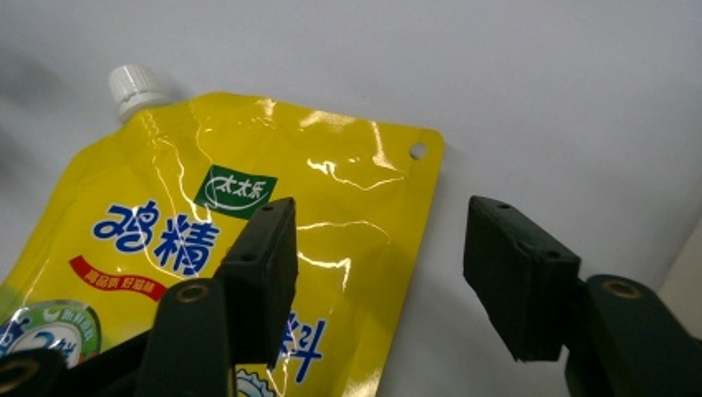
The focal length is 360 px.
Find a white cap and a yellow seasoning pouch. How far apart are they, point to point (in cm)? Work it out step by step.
White cap: at (134, 86), depth ≈ 14.9 cm
Yellow seasoning pouch: at (161, 191), depth ≈ 14.7 cm
Offset in the image plane ≈ 4.5 cm
Depth offset = 14.9 - 14.7 = 0.2 cm
Distance = √(offset in the image plane² + depth offset²) = √(4.5² + 0.2²) = 4.5 cm
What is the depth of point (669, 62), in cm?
15.6
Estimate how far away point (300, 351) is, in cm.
11.7
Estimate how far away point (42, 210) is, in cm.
16.2
